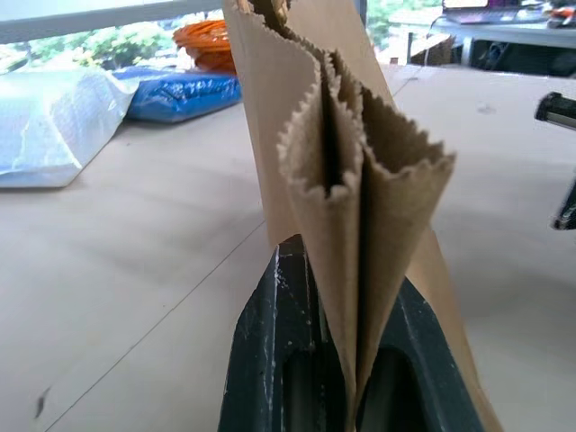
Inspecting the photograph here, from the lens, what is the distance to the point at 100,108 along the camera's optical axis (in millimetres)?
390

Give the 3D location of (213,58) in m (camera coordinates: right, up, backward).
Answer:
(-0.110, 0.237, -0.524)

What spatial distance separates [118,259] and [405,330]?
230 mm

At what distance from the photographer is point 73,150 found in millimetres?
331

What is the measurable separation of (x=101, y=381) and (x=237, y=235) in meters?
0.125

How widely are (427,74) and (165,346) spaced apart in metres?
0.588

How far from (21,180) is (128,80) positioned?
17.6 cm

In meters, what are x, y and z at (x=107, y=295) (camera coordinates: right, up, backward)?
(-0.111, -0.048, -0.218)

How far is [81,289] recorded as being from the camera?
223mm

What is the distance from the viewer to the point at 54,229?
0.280 metres

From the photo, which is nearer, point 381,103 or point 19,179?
point 381,103

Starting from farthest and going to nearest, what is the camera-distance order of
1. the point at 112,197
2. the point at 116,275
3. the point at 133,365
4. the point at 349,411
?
the point at 112,197
the point at 116,275
the point at 133,365
the point at 349,411

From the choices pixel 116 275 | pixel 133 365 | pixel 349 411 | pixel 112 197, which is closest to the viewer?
pixel 349 411

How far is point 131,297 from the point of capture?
0.710ft

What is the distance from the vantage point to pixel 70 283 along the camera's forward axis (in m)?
0.228

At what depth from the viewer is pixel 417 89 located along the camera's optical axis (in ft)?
1.745

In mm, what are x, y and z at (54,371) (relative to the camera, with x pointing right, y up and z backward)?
(-118, -78, -177)

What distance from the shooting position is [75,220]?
0.950 feet

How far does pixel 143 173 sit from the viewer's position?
1.167 feet

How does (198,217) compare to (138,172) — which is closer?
(198,217)

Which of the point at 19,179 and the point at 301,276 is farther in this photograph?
the point at 19,179

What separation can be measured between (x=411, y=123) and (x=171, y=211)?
26.1cm
